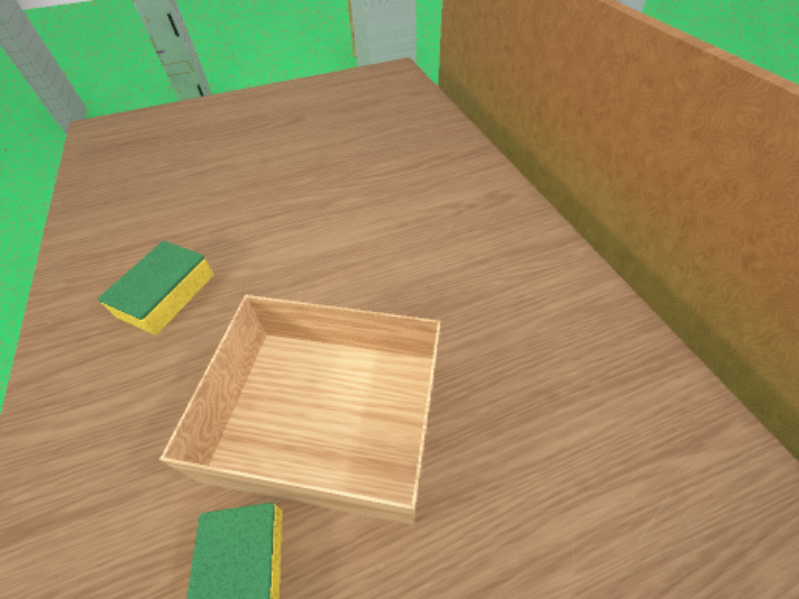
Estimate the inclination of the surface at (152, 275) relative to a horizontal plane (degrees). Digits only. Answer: 0
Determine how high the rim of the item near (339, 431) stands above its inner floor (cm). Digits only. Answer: 7.8
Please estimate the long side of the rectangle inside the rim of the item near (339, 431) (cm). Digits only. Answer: 21.0
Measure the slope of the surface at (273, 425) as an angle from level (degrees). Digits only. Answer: 0
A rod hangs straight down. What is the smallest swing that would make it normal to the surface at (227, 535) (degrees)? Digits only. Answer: 0
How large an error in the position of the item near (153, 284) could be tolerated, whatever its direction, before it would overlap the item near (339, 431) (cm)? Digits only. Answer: 12.6
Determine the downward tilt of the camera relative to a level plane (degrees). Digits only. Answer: 53
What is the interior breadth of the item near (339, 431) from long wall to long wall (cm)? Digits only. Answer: 17.2
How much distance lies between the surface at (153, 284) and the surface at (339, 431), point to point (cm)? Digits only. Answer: 30.3
